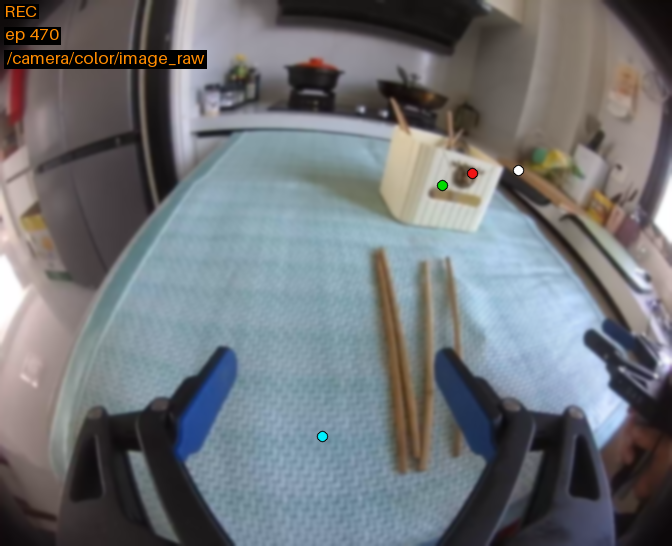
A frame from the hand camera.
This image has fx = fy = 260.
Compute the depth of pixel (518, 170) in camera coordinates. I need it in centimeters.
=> 60.6
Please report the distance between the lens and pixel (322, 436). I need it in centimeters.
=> 15.1
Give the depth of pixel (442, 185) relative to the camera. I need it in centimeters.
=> 32.2
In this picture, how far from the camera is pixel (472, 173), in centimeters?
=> 30.7
